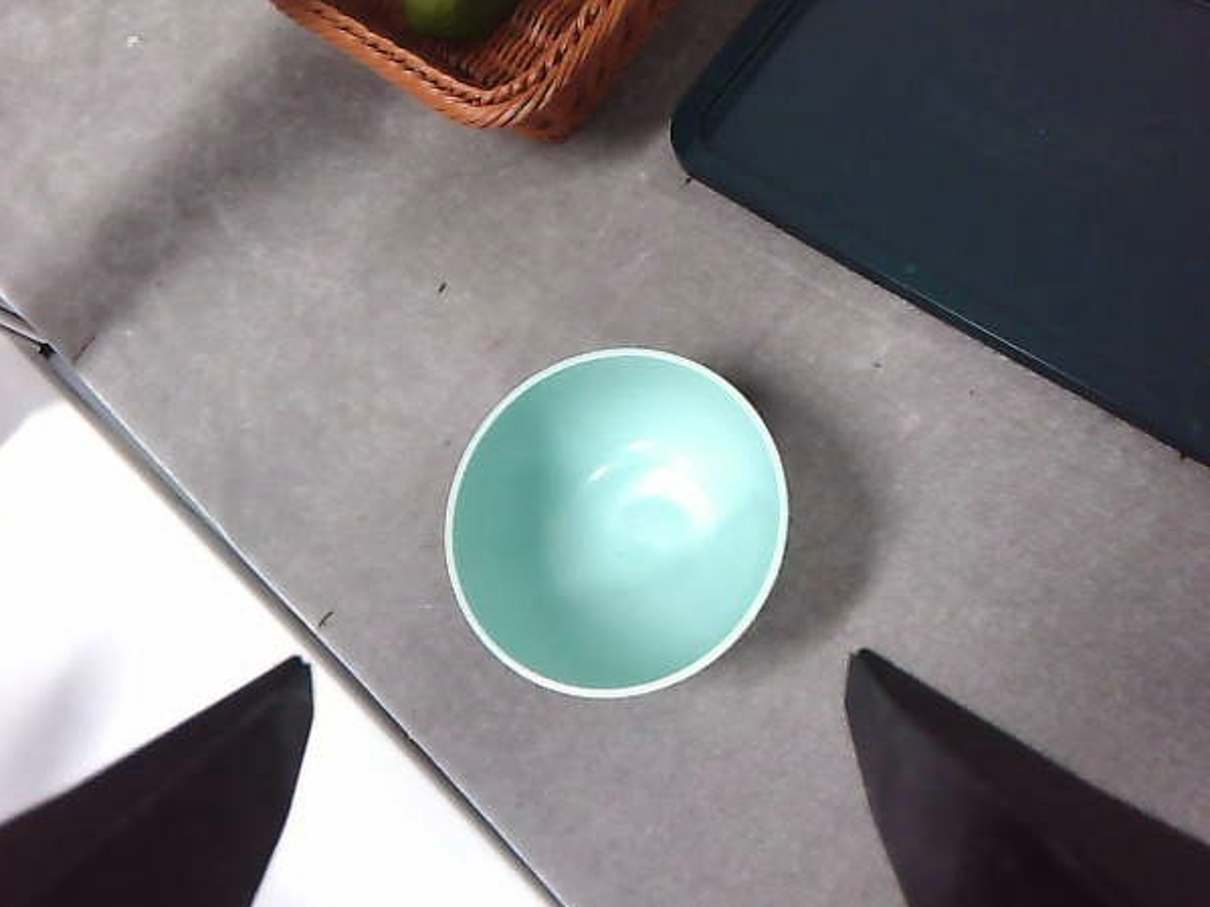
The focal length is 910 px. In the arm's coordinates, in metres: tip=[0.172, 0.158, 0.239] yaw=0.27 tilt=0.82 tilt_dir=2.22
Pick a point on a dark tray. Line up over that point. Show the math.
Dark tray: at (968, 164)
Spot straight below the gripper: (806, 770)
Offset right in the picture ≈ 0.081 m
Offset up in the picture ≈ 0.220 m
Picture right, in the arm's axes = (cos(yaw), sin(yaw)) = (cos(0.27), sin(0.27)) = (0.964, 0.267)
Picture up, in the arm's axes = (-sin(yaw), cos(yaw)) = (-0.267, 0.964)
Move = offset right × picture right + offset up × picture up = 0.081 × (0.964, 0.267) + 0.220 × (-0.267, 0.964) = (0.019, 0.234) m
New position = tip + move = (0.172, 0.158) + (0.019, 0.234) = (0.191, 0.392) m
Distance to move = √(0.019² + 0.234²) = 0.235 m
Lined up to begin with (within 0.02 m)? 0.235 ≥ 0.02, so no
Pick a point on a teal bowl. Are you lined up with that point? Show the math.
Teal bowl: at (617, 520)
Spot straight below the gripper: (806, 770)
Offset right in the picture ≈ -0.064 m
Offset up in the picture ≈ 0.092 m
Picture right, in the arm's axes = (cos(yaw), sin(yaw)) = (cos(0.27), sin(0.27)) = (0.964, 0.267)
Picture up, in the arm's axes = (-sin(yaw), cos(yaw)) = (-0.267, 0.964)
Move = offset right × picture right + offset up × picture up = -0.064 × (0.964, 0.267) + 0.092 × (-0.267, 0.964) = (-0.086, 0.072) m
New position = tip + move = (0.172, 0.158) + (-0.086, 0.072) = (0.086, 0.230) m
Distance to move = √((-0.086)² + 0.072²) = 0.112 m
Lined up (within 0.02 m)? 0.112 ≥ 0.02, so no
